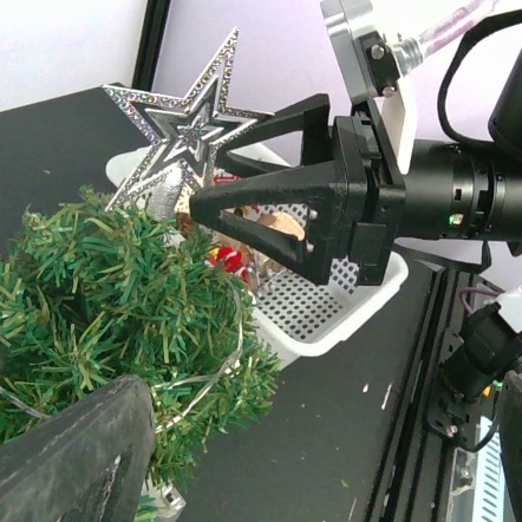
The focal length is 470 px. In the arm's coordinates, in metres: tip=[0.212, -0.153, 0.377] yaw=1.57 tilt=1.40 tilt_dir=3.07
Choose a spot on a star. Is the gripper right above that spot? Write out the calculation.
Star: at (189, 132)
Spot straight below the gripper: below the picture
Offset right in the picture ≈ -0.059 m
Offset up in the picture ≈ 0.133 m
Picture right, in the arm's axes = (cos(yaw), sin(yaw)) = (cos(1.57), sin(1.57)) = (0.001, 1.000)
Picture up, in the arm's axes = (-sin(yaw), cos(yaw)) = (-1.000, 0.001)
Move = offset right × picture right + offset up × picture up = -0.059 × (0.001, 1.000) + 0.133 × (-1.000, 0.001) = (-0.133, -0.059) m
Target = tip + move = (0.212, -0.153) + (-0.133, -0.059) = (0.079, -0.212) m
Distance to move = √((-0.133)² + (-0.059)²) = 0.145 m
Lined up (within 0.02 m)? 0.145 ≥ 0.02, so no
